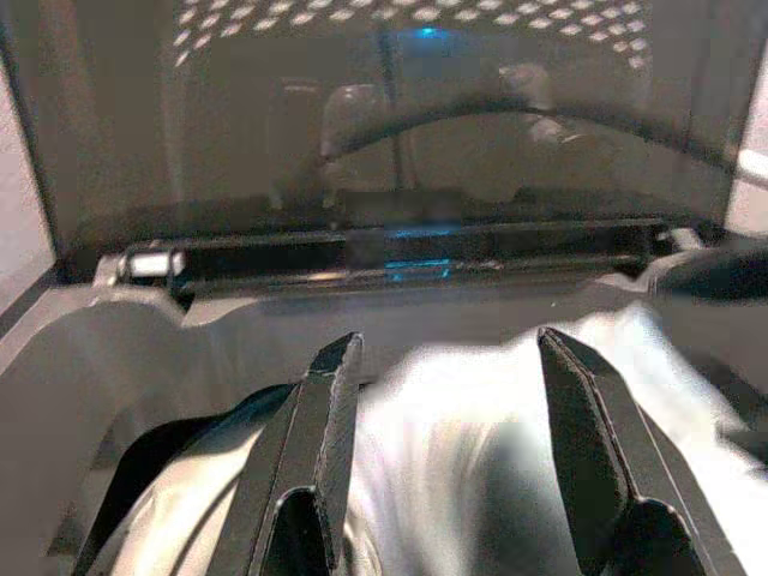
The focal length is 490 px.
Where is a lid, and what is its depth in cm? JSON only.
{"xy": [183, 119], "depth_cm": 27.1}
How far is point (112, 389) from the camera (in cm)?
26.2
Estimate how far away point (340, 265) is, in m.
0.311
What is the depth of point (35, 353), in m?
0.224
